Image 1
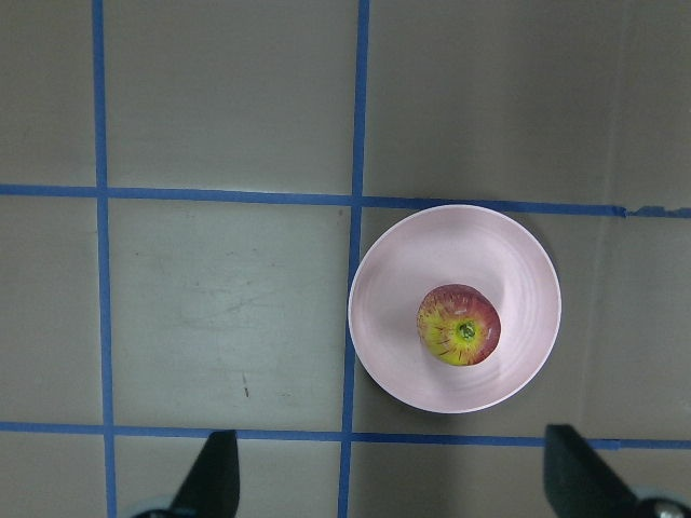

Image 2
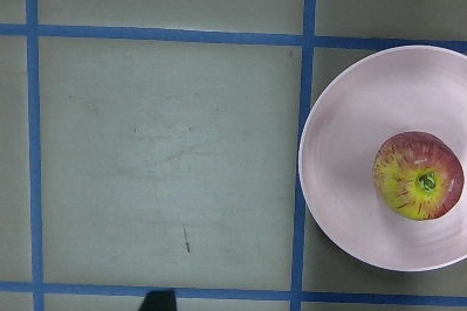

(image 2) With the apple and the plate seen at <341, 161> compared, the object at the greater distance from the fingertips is the plate.
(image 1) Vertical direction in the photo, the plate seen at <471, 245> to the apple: down.
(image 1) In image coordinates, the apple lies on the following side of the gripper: right.
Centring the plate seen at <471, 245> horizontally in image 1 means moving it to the left.
